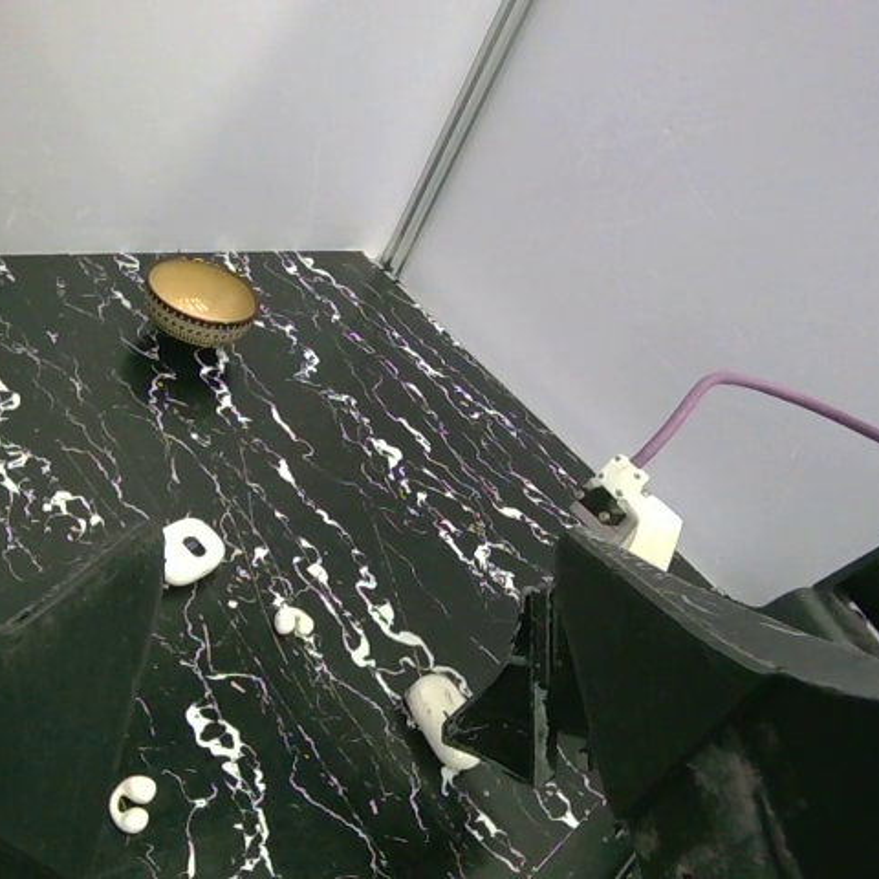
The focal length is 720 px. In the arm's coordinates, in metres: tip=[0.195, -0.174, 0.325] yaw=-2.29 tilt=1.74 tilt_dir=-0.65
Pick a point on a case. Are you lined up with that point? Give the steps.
Case: pixel (431, 705)
Spot straight below the gripper: below the image
Offset right in the image ≈ 0.173 m
Offset up in the image ≈ 0.166 m
Image right, in the arm's axes = (cos(yaw), sin(yaw)) = (cos(-2.29), sin(-2.29)) = (-0.659, -0.752)
Image up, in the arm's axes = (-sin(yaw), cos(yaw)) = (0.752, -0.659)
Move = offset right × image right + offset up × image up = 0.173 × (-0.659, -0.752) + 0.166 × (0.752, -0.659) = (0.011, -0.239) m
Goal = tip + move = (0.195, -0.174) + (0.011, -0.239) = (0.206, -0.413) m
Distance to move = √(0.011² + (-0.239)²) = 0.239 m
Lined up (within 0.02 m)? 0.239 ≥ 0.02, so no
